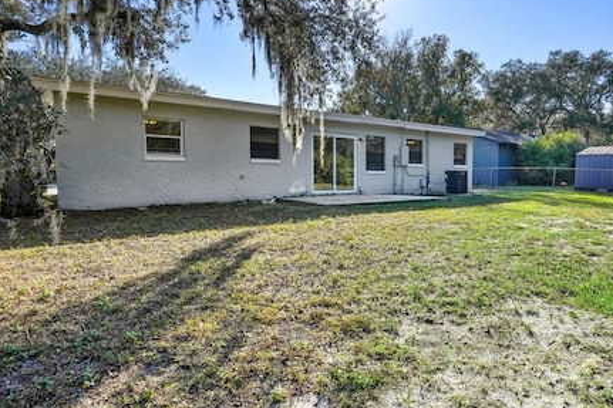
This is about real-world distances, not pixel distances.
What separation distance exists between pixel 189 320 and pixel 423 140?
1128 centimetres

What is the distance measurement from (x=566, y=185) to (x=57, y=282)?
20.1m

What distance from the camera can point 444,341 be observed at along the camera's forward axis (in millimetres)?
2576

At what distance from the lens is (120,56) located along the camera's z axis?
7.72 metres

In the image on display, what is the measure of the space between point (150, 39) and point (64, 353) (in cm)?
697

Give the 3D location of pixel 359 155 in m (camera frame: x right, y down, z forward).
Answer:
(1.59, -1.44, 11.72)

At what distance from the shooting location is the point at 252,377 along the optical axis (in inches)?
89.5

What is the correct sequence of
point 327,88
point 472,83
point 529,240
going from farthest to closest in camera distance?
point 472,83
point 327,88
point 529,240

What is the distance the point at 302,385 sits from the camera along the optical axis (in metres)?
2.17

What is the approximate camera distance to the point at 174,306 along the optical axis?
330cm

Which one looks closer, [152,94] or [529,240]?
[529,240]

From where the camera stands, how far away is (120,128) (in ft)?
28.2

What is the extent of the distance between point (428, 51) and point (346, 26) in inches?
686

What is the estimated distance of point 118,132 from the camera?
8.60 metres

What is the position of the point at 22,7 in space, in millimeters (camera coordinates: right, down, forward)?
(-5651, -3999, 8735)

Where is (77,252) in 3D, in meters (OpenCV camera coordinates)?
(-2.54, 0.51, 5.08)

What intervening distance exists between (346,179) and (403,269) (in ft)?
25.1

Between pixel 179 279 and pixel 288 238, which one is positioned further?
pixel 288 238

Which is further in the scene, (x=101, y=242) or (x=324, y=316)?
(x=101, y=242)

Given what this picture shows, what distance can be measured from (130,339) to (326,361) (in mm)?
1242

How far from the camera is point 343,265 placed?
4.34 m

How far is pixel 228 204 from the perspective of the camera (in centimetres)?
975

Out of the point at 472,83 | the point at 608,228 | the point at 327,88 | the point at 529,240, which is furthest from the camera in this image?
the point at 472,83
